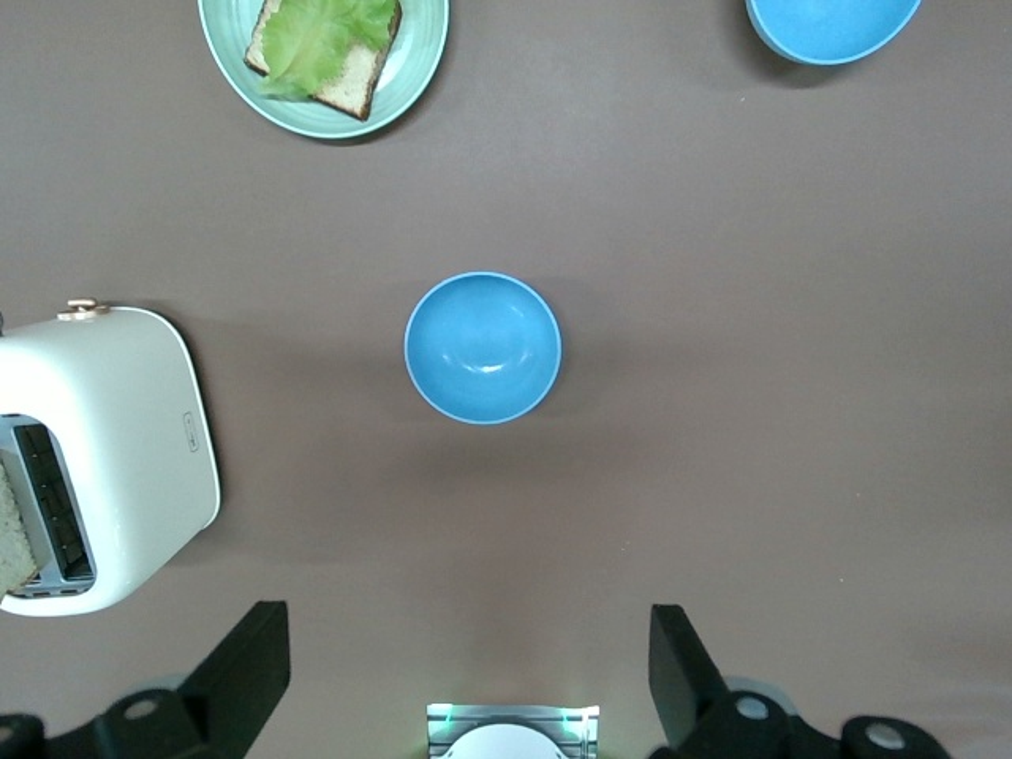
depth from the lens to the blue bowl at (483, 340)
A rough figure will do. Around 562 millimetres
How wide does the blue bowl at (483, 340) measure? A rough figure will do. Around 135 millimetres
